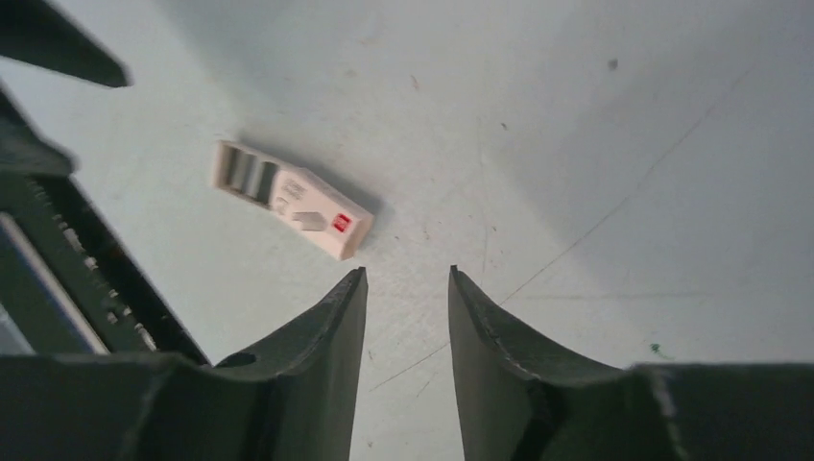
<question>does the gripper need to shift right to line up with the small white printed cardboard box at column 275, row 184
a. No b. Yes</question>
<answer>a. No</answer>
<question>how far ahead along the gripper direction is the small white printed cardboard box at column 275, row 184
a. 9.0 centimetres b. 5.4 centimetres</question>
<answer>a. 9.0 centimetres</answer>
